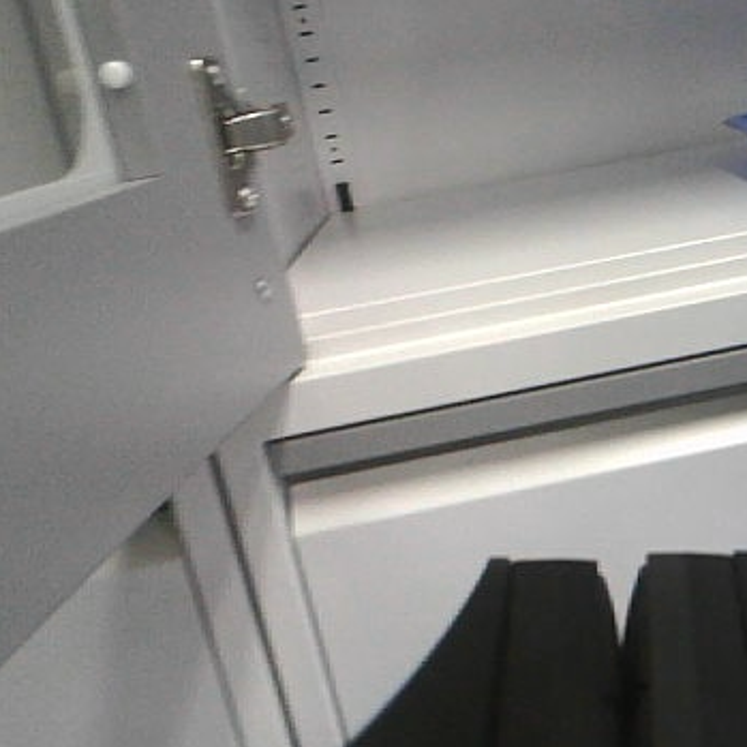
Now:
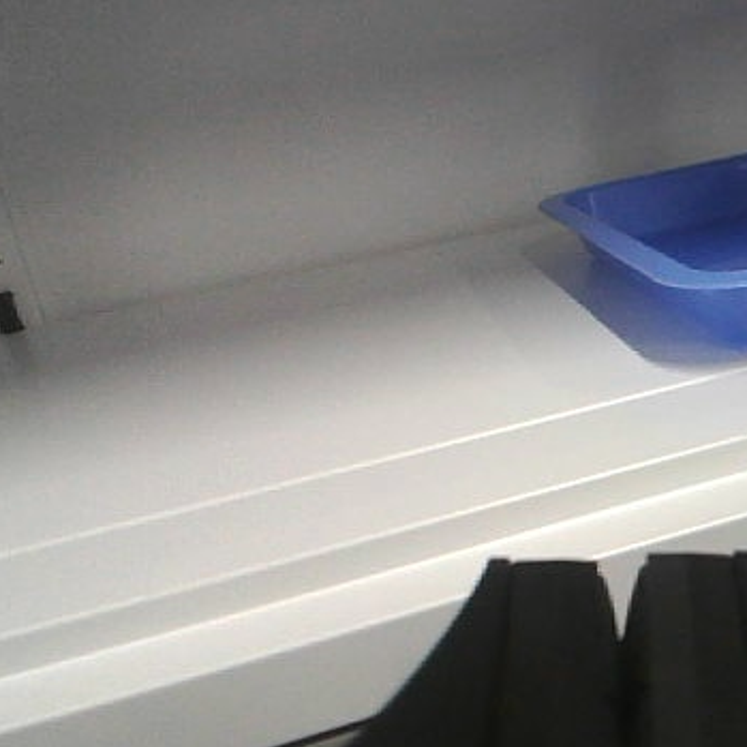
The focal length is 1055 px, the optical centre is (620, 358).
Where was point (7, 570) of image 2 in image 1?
[435, 297]
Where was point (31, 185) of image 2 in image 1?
[366, 106]
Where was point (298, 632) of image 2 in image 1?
[605, 315]
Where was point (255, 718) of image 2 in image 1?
[583, 356]
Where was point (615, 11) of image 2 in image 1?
out of view
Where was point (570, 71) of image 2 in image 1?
out of view
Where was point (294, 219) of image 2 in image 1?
[541, 136]
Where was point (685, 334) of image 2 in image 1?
out of view
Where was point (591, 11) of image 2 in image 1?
out of view
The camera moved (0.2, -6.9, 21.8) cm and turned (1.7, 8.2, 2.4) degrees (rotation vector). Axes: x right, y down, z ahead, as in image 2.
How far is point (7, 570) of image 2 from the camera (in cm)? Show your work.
Same point in image 1: (435, 297)
Lens distortion: small
Corrected for the turn = (435, 297) rotated by (-1.7, -8.2, -2.4) degrees = (273, 338)
Disparity in x = 273 − 7 = 266 px
Pixels from centre = 273 − 620 = -347 px
Depth = (focal length × move right − pixels from centre × move ahead) ÷ disparity = (1055 × 0.2 − (-347) × 21.8) ÷ 266 = (211 − (-7564.6)) ÷ 266 = 7775.6 ÷ 266 = 29.2 cm
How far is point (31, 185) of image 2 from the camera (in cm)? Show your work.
Same point in image 1: (366, 106)
Lens distortion: small
Corrected for the turn = (366, 106) rotated by (-1.7, -8.2, -2.4) degrees = (191, 142)
Disparity in x = 191 − 31 = 160 px
Pixels from centre = 191 − 620 = -429 px
Depth = (focal length × move right − pixels from centre × move ahead) ÷ disparity = (1055 × 0.2 − (-429) × 21.8) ÷ 160 = (211 − (-9352.2)) ÷ 160 = 9563.2 ÷ 160 = 59.8 cm
